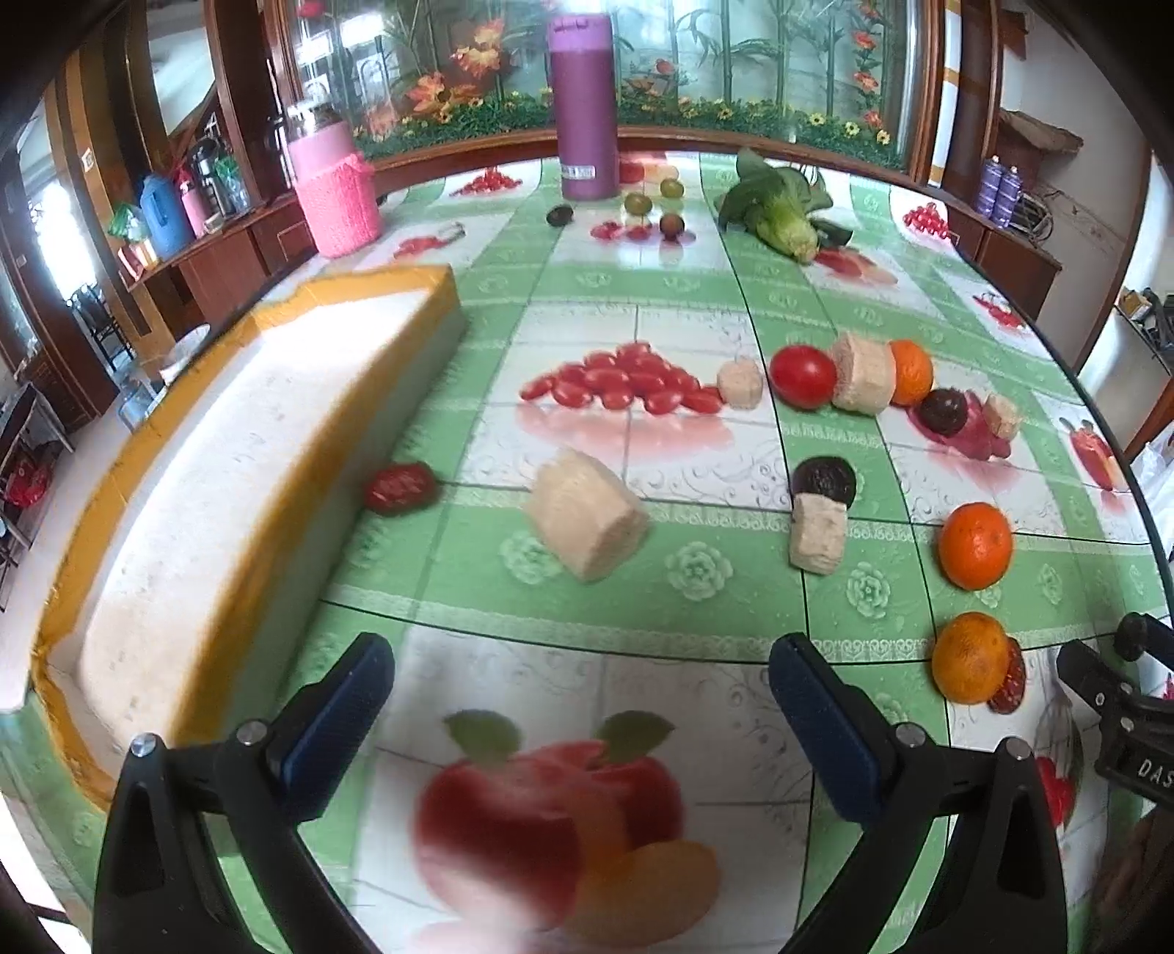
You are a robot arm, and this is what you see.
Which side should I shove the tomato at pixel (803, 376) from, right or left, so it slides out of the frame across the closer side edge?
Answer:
left
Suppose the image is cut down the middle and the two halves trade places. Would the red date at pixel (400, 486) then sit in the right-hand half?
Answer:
yes
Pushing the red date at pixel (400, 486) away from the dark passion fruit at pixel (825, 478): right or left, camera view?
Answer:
left
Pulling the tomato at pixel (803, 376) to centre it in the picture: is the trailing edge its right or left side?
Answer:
right
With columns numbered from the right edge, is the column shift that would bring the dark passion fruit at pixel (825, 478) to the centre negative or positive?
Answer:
positive
